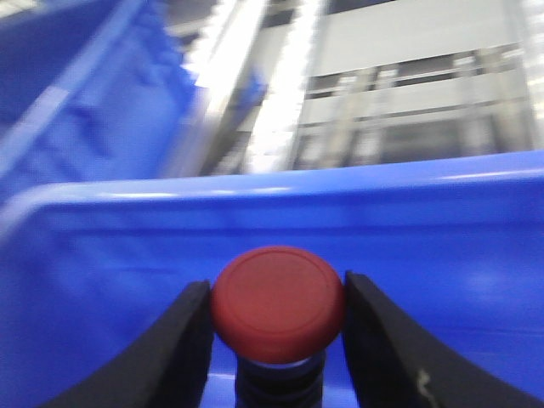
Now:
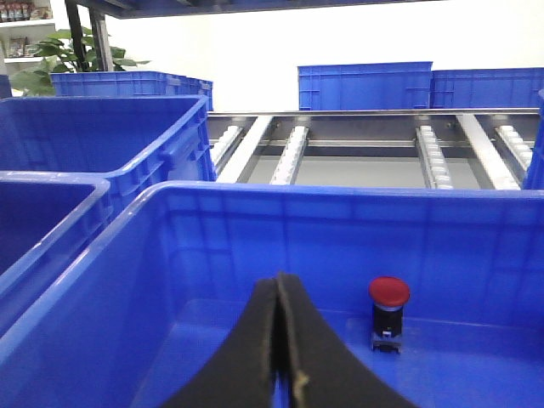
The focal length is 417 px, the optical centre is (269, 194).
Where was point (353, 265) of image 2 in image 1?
[374, 281]
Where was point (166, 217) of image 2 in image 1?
[54, 241]
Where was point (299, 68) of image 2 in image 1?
out of view
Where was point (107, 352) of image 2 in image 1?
out of view
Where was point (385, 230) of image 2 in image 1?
[426, 238]
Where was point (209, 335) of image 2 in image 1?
hidden
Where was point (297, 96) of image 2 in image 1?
out of view
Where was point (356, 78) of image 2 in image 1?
out of view
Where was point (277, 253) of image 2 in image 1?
hidden
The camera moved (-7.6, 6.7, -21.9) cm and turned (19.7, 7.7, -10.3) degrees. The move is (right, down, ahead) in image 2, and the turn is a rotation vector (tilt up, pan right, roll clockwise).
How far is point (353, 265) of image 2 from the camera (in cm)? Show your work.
Match in image 1: (374, 281)
Lens distortion: small
Corrected for the turn = (374, 281) rotated by (-19.7, -7.7, 10.3) degrees = (294, 460)
Parallax in y = 460 - 265 = 195 px
Pixels from centre = 460 - 194 = 266 px
Depth = (focal length * move down - pixels from centre * move ahead) / parallax = (417 * 6.7 - 266 * (-21.9)) / 195 = (2793.9 - (-5825.4)) / 195 = 8619.3 / 195 = 44.2 cm
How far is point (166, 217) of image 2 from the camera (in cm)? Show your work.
Match in image 1: (54, 241)
Lens distortion: small
Corrected for the turn = (54, 241) rotated by (-19.7, -7.7, 10.3) degrees = (-68, 355)
Parallax in x = -68 - 166 = -234 px
Pixels from centre = -68 - 269 = -337 px
Depth = (focal length * move right - pixels from centre * move ahead) / parallax = (417 * (-7.6) - (-337) * (-21.9)) / (-234) = (-3169.2 - 7380.3) / (-234) = -10549.5 / (-234) = 45.1 cm
